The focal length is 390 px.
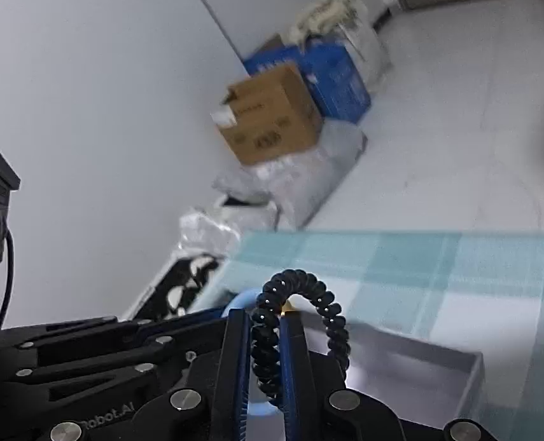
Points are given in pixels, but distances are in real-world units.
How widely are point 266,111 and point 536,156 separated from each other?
2.494ft

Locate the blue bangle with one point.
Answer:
(242, 300)

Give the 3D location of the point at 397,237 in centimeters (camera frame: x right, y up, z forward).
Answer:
(10.6, -1.4, 31.8)

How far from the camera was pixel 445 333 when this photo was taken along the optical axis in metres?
0.232

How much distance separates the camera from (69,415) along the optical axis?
0.333 ft

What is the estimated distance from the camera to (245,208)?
118.1 centimetres

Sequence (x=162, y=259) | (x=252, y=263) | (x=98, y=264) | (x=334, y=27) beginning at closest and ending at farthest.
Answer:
(x=252, y=263) → (x=98, y=264) → (x=162, y=259) → (x=334, y=27)

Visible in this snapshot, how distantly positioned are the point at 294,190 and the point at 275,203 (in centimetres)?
13.1

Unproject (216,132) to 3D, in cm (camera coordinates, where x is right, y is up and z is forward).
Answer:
(-18.2, 29.1, 126.5)

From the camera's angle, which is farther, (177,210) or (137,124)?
(177,210)

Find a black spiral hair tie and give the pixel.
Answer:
(322, 296)

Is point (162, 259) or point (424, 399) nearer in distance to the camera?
point (424, 399)

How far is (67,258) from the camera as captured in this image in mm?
937

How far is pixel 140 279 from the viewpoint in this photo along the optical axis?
3.618 ft

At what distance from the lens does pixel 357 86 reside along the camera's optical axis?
1363 mm

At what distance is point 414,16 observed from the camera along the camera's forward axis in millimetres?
2022

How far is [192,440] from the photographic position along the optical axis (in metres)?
0.068

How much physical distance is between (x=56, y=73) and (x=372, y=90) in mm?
1155

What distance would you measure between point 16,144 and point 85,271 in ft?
1.274
